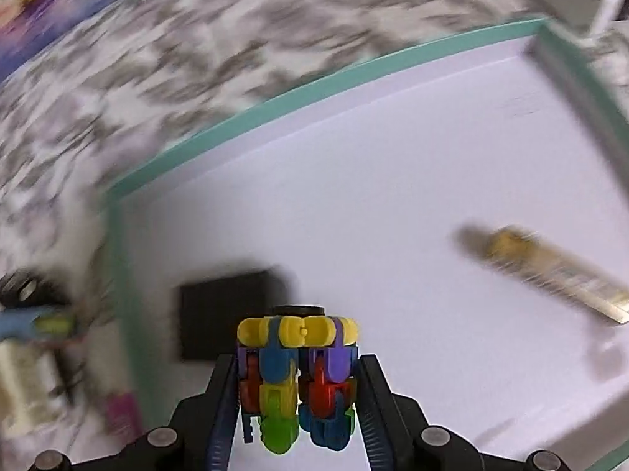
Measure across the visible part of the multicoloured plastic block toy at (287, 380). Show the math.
True size ~ 3.3 cm
Edges: (239, 381), (354, 379)
Size in the image = sqrt((354 - 239)**2 + (381 - 379)**2) = 115 px
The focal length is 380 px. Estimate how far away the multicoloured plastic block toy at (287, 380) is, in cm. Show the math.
Depth = focal length * true size / size in the image = 380 * 3.3 / 115 = 10.9 cm
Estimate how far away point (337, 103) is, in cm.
20.1
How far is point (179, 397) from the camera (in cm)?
18.8
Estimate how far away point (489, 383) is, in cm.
15.6
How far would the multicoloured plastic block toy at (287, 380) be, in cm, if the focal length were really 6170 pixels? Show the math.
Depth = focal length * true size / size in the image = 6170 * 3.3 / 115 = 177.1 cm
